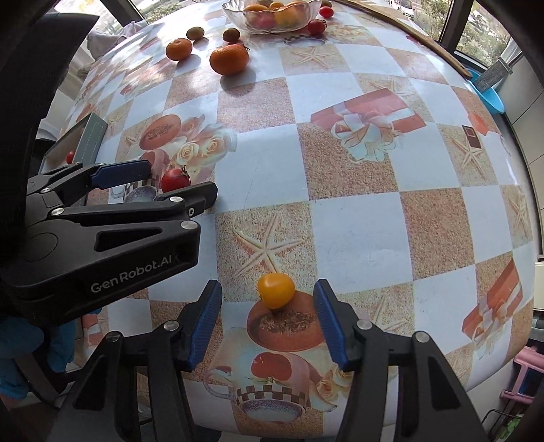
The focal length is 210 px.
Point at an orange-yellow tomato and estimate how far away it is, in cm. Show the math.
Location: (276, 287)
Opposite edges: (260, 297), (293, 281)
Span in pixels = sqrt((293 - 260)^2 + (297 - 281)^2) = 37 px
Physical span ≈ 2.1 cm
Depth = focal length * physical span / span in pixels = 210 * 2.1 / 37 = 11.9 cm
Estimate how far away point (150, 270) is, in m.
0.072
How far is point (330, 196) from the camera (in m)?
0.133
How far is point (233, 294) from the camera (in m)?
0.134
